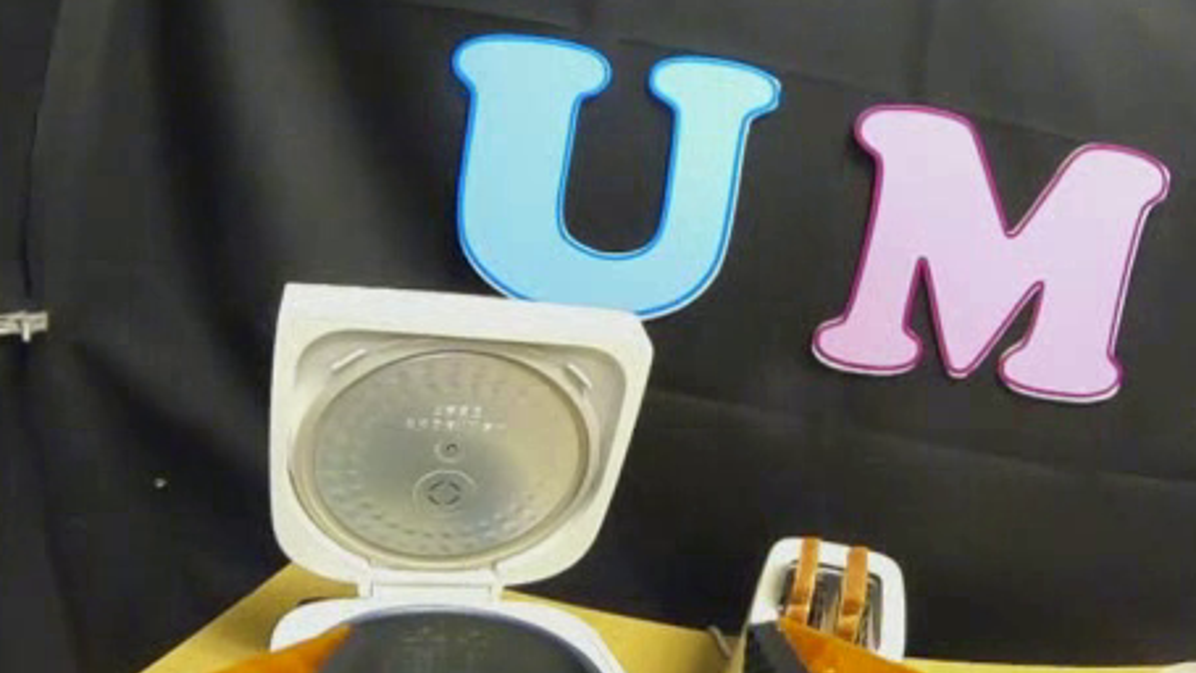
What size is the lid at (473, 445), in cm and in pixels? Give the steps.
True span: about 23.9 cm
Edge pixels: (270, 432), (624, 456)
Span in pixels = sqrt((624 - 270)^2 + (456 - 432)^2) = 355 px
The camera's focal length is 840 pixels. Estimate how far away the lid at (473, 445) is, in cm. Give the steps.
Distance from the camera = focal length * true span / span in pixels = 840 * 23.9 / 355 = 56.6 cm
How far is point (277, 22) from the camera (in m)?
0.858
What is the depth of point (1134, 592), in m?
0.768
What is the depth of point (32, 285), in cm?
89.7
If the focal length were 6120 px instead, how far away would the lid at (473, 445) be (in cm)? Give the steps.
Distance from the camera = focal length * true span / span in pixels = 6120 * 23.9 / 355 = 412.0 cm
